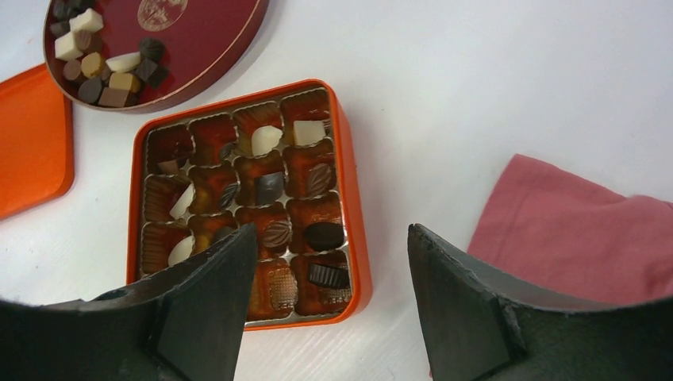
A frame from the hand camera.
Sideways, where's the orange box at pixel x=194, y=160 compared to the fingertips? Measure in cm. left: 12.0 cm
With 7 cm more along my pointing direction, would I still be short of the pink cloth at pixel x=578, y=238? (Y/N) N
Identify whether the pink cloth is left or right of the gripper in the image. right
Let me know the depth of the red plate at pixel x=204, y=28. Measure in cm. ~38.7 cm
